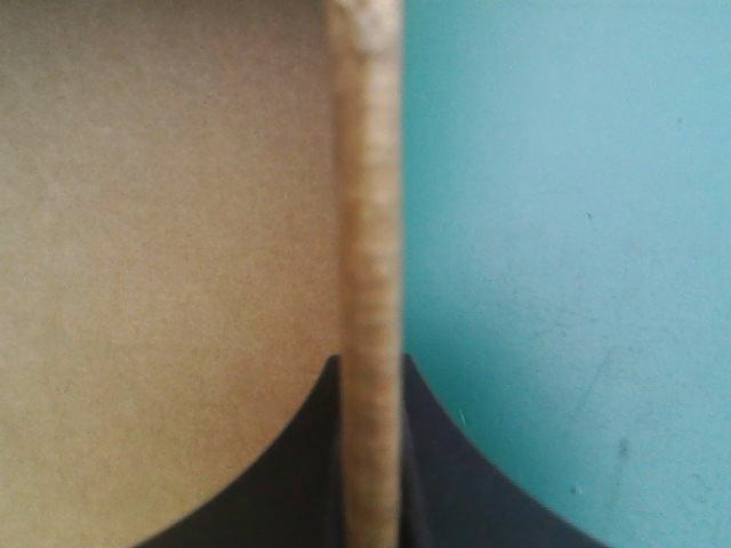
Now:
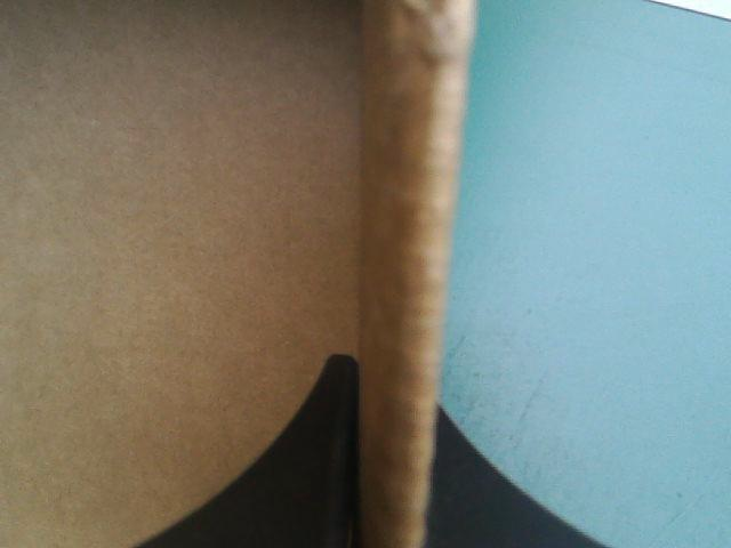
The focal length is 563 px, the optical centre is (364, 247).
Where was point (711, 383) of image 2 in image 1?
[466, 247]
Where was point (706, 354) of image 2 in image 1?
[462, 228]
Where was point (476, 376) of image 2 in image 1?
hidden
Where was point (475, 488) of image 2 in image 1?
on the gripper
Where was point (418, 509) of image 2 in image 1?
on the gripper
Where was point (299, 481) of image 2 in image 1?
on the gripper
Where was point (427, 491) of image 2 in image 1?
on the gripper
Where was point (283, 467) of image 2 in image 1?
on the gripper
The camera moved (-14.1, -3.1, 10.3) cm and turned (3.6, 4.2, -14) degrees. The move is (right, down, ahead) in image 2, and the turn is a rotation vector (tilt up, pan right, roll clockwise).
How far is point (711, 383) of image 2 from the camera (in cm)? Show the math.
Same point in image 1: (466, 247)
Lens distortion: small
Corrected for the turn = (466, 247) rotated by (-3.6, -4.2, 14) degrees = (417, 301)
Shift in x = 417 − 711 = -294 px
Pixels from centre = 417 − 364 = 53 px
Depth = (focal length × move right − pixels from centre × move ahead) / shift = (563 × (-14.1) − 53 × 10.3) / (-294) = (-7938.3 − 545.9) / (-294) = -8484.2 / (-294) = 28.9 cm
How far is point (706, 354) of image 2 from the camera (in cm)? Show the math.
Same point in image 1: (462, 228)
Lens distortion: small
Corrected for the turn = (462, 228) rotated by (-3.6, -4.2, 14) degrees = (418, 282)
Shift in x = 418 − 706 = -288 px
Pixels from centre = 418 − 364 = 54 px
Depth = (focal length × move right − pixels from centre × move ahead) / shift = (563 × (-14.1) − 54 × 10.3) / (-288) = (-7938.3 − 556.2) / (-288) = -8494.5 / (-288) = 29.5 cm
